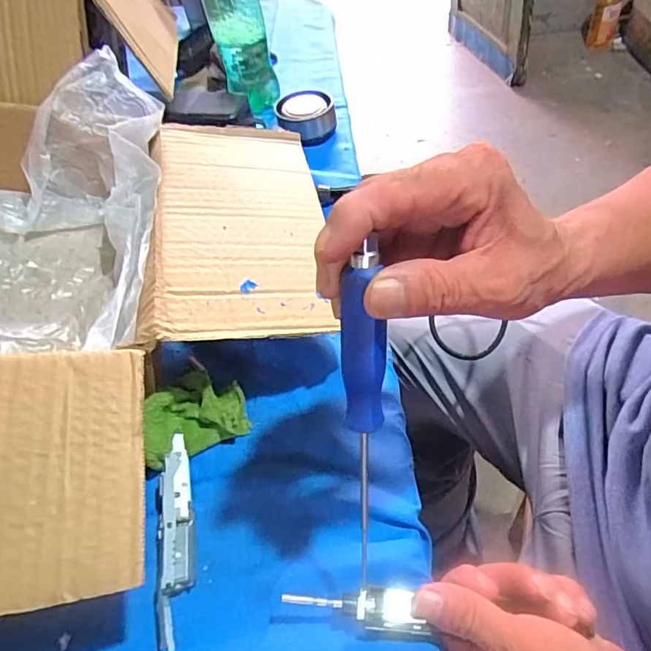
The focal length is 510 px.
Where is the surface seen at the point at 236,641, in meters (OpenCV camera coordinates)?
(-0.047, 0.174, 0.292)

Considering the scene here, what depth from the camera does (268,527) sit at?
0.33 meters

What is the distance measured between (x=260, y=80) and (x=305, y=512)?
0.52 metres

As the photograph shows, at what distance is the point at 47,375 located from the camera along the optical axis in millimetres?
293

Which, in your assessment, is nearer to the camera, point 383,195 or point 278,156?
point 383,195

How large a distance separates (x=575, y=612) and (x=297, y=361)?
0.24 meters

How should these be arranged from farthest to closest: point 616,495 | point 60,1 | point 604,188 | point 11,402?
point 604,188 > point 60,1 > point 616,495 > point 11,402

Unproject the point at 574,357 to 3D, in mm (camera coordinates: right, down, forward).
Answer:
(226, 29, 441)

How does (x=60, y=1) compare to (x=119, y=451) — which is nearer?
(x=119, y=451)

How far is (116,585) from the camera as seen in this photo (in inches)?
10.21

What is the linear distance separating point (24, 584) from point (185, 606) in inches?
3.60

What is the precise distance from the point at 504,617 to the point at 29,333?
1.173 ft

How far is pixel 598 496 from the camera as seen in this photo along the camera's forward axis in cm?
37.4

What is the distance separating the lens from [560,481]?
40.1cm

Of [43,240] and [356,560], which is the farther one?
[43,240]

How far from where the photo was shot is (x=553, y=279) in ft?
0.74

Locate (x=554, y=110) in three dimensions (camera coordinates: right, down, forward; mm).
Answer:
(753, -706, 1601)

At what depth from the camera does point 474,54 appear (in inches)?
69.83

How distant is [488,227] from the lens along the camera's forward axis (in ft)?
0.70

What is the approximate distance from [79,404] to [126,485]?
0.05 meters

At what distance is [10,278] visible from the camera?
17.26 inches

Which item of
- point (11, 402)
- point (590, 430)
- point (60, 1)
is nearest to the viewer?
point (11, 402)

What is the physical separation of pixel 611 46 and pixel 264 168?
1876 millimetres
